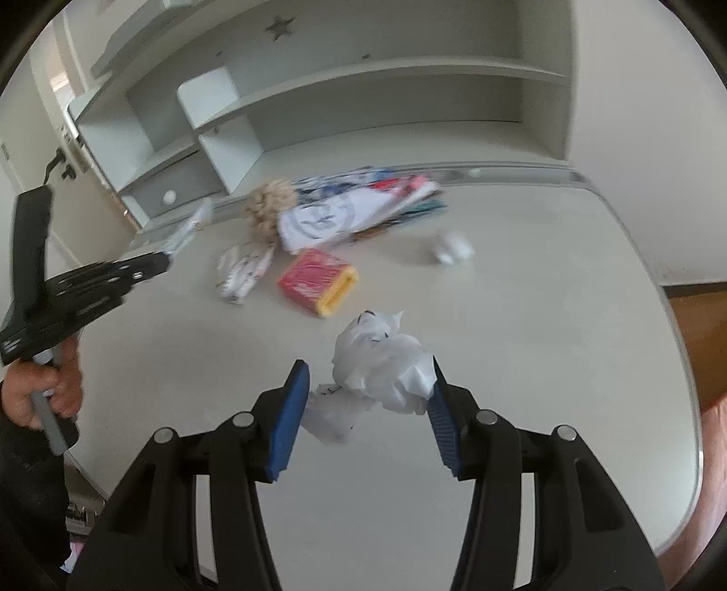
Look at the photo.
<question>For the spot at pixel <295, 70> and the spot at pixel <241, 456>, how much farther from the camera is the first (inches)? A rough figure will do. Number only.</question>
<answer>10</answer>
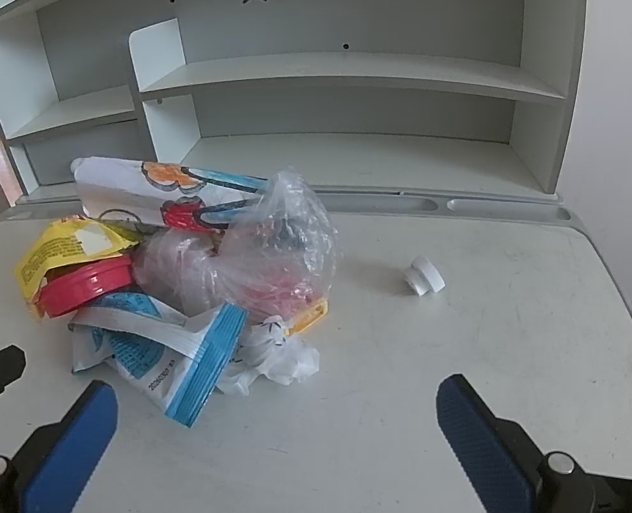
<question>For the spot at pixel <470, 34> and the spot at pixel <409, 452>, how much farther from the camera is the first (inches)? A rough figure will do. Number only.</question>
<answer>9</answer>
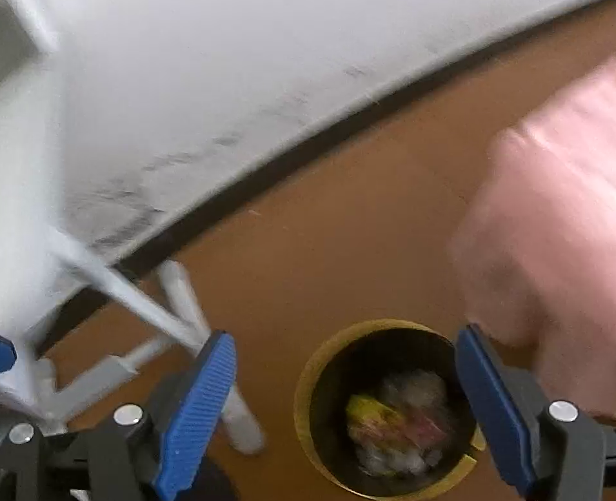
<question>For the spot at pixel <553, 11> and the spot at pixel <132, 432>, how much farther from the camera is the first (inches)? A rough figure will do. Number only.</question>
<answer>39</answer>
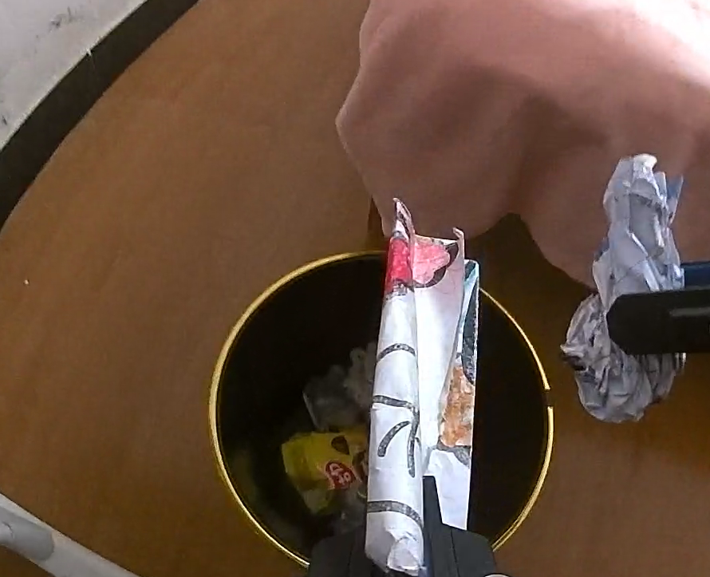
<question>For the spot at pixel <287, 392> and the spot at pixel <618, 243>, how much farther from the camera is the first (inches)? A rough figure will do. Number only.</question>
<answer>13</answer>
